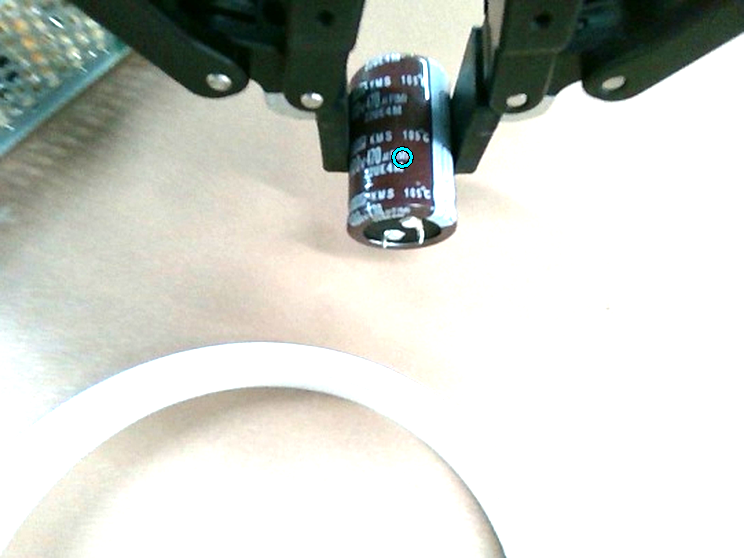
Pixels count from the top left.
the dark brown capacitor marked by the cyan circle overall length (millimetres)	53
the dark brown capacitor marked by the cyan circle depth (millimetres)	140
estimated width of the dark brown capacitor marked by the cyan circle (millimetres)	28
